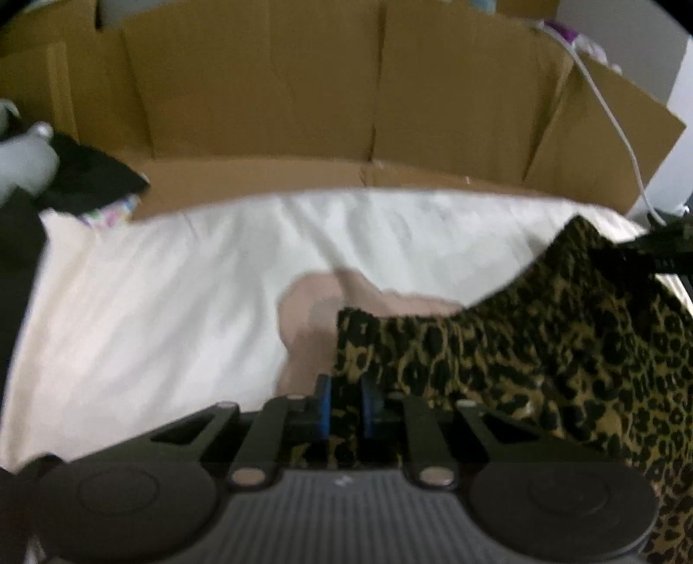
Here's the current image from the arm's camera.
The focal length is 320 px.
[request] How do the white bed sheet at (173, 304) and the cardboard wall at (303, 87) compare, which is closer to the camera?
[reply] the white bed sheet
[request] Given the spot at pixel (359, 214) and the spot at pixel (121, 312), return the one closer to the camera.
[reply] the spot at pixel (121, 312)
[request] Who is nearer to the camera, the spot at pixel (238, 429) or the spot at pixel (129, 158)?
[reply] the spot at pixel (238, 429)
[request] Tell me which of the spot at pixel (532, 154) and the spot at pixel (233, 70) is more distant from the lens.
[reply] the spot at pixel (532, 154)
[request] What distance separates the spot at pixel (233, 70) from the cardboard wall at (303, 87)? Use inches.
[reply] 3.1 in
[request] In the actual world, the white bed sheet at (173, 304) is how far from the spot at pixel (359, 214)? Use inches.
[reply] 6.4 in
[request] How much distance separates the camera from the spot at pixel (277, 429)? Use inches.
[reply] 3.0 in
